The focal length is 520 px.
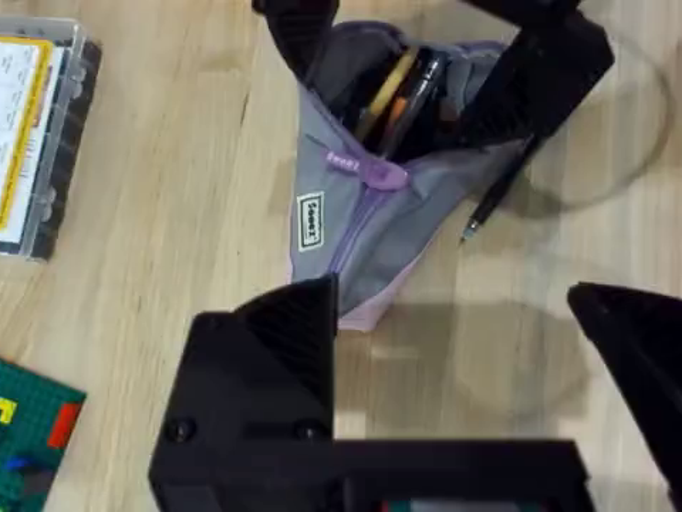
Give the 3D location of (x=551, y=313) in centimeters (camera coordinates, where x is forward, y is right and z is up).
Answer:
(36.3, 14.8, -4.0)

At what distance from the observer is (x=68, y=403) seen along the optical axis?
38.8 centimetres

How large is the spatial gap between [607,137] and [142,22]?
392 mm

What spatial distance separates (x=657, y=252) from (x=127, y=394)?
1.310 ft

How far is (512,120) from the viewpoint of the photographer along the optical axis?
29.6cm

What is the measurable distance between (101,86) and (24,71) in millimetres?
57

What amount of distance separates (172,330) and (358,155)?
20.6 cm

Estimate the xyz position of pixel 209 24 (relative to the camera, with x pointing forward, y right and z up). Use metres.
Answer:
(0.442, -0.112, 0.196)

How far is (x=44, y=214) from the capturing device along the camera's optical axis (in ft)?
1.324

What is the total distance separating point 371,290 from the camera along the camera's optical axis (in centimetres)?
34.7

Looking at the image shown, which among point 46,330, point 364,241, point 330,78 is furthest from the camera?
point 46,330

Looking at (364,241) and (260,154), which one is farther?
(260,154)

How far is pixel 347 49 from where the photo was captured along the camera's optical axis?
347 mm

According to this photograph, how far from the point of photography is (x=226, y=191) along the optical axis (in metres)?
0.412

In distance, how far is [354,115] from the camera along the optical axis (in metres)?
0.381

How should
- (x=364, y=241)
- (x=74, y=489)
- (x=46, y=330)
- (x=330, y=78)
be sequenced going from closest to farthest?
(x=364, y=241)
(x=330, y=78)
(x=74, y=489)
(x=46, y=330)

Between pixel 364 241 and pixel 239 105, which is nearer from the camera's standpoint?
pixel 364 241

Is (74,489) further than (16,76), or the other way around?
(16,76)

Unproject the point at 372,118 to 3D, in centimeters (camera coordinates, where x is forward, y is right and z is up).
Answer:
(37.1, 2.3, 9.8)

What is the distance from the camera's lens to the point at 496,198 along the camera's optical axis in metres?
0.376

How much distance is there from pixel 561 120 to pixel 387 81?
138mm

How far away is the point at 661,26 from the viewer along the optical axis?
39.2 cm

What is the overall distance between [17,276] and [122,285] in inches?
3.68
